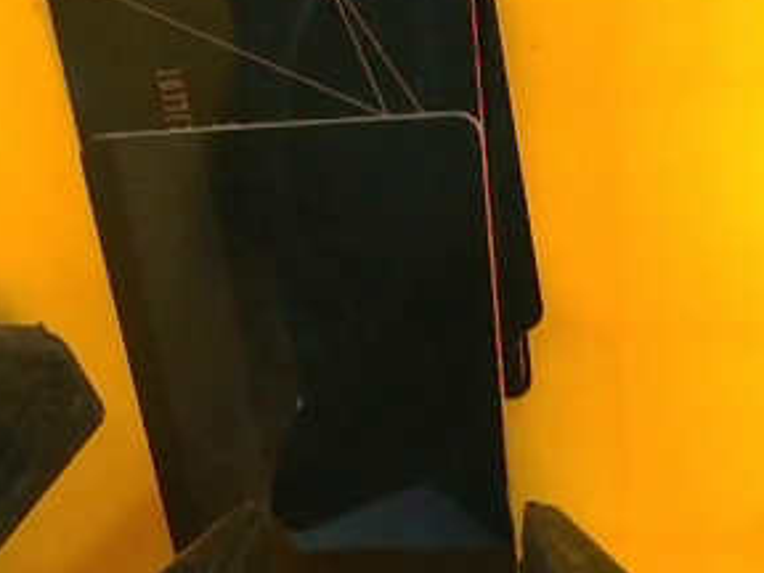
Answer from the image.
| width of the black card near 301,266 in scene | 47 mm. |
